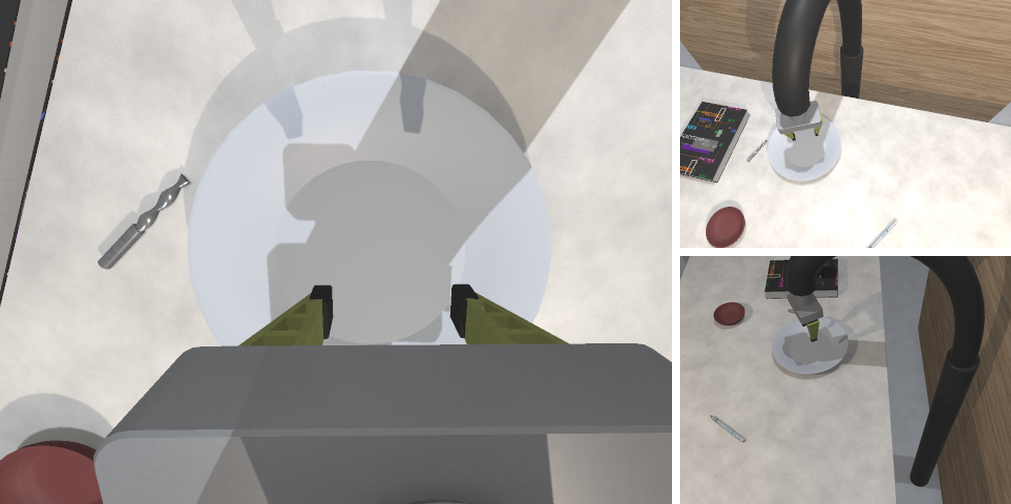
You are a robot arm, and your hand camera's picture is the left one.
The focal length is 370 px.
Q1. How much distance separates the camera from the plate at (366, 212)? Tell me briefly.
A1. Looks like 9.2 inches.

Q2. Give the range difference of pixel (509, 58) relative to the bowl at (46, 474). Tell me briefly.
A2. -4.0 inches, approximately.

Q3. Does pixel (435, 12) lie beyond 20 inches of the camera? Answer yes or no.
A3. No.

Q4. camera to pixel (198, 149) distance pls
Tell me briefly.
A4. Roughly 9.4 inches from the viewpoint.

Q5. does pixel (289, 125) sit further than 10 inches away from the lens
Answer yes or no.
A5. No.

